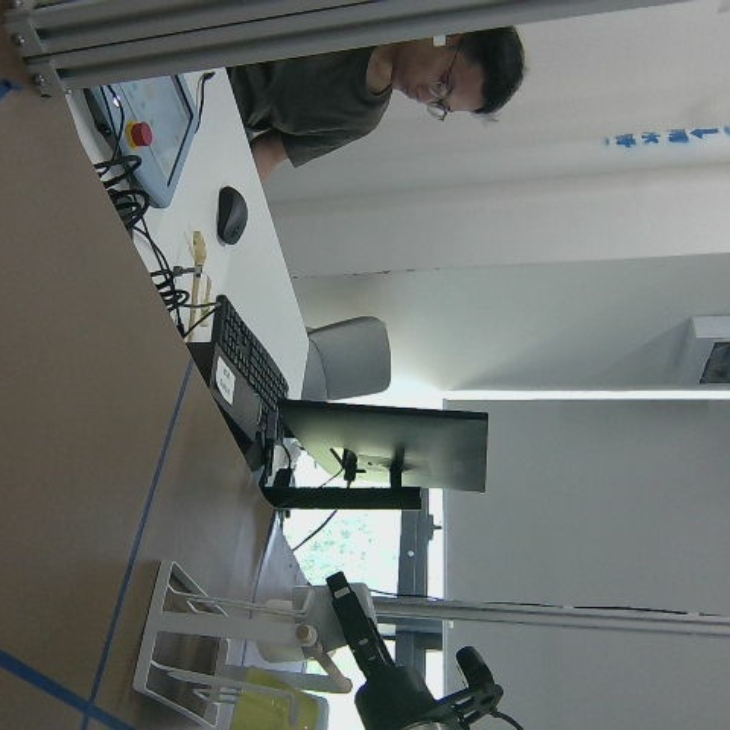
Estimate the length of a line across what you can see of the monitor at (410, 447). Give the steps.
True size ~ 31.2 cm
Opposite edges: (298, 440), (486, 452)
Apparent size = sqrt((486 - 298)**2 + (452 - 440)**2) = 188 px
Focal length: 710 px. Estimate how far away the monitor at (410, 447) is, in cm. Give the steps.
Distance from the camera = focal length * true size / apparent size = 710 * 31.2 / 188 = 117.8 cm
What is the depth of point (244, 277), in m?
1.375
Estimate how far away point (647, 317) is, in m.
2.414
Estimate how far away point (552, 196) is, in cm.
240.6
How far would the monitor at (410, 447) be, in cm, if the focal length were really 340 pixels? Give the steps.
Distance from the camera = focal length * true size / apparent size = 340 * 31.2 / 188 = 56.4 cm
